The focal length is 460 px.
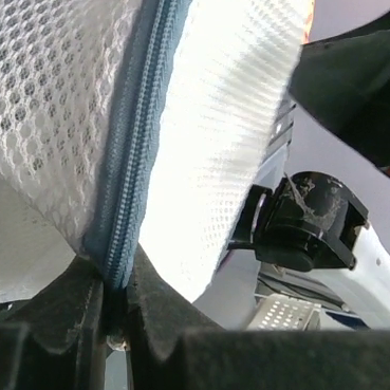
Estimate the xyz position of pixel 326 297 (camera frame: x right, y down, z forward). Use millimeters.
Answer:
(211, 169, 794)

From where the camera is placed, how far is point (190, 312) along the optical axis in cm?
8.8

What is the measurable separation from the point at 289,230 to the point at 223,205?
0.21m

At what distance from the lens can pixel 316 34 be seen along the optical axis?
65.8cm

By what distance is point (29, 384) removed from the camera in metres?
0.04

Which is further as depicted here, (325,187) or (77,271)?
(325,187)

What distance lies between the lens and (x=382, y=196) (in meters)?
0.72

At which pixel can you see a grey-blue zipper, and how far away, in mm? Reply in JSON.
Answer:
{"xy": [147, 103], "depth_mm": 103}

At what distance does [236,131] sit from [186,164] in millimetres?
33

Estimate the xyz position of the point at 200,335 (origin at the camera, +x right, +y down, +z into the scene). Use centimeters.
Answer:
(0.0, 1.0, 3.4)

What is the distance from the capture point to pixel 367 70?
26.1 centimetres

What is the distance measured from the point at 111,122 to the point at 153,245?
7.2cm

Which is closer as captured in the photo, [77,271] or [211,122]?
[77,271]

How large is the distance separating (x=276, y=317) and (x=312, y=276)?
400mm

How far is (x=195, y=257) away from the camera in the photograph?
20.8 centimetres

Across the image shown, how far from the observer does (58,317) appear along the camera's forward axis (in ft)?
0.26

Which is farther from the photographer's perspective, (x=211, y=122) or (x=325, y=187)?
(x=325, y=187)

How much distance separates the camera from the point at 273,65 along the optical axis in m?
0.20
